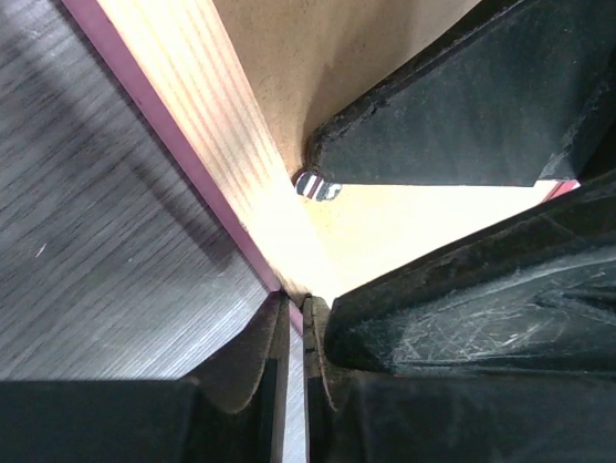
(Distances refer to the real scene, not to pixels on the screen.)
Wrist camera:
1. how far between the spot at (455, 386) and the spot at (81, 153)
Roughly 8.3cm.
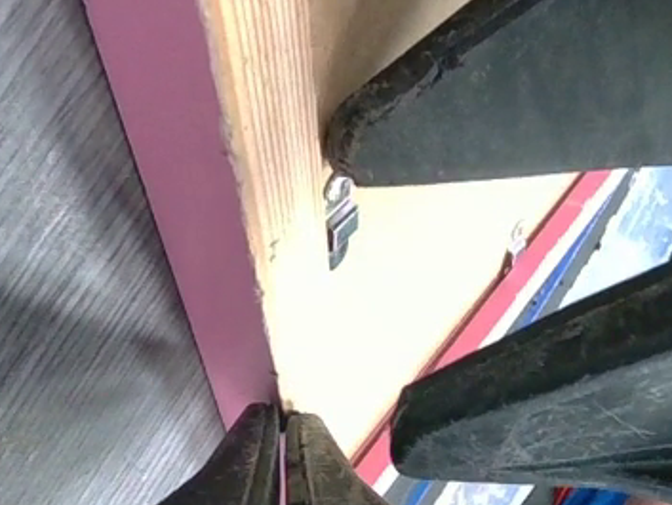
2. how far between the spot at (507, 21) and the spot at (99, 8)
Roughly 5.5cm.
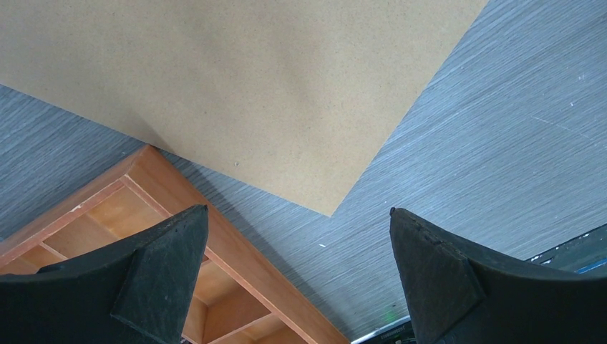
3. how far between the spot at (537, 27) and the spot at (188, 186)
Roughly 28.9cm.
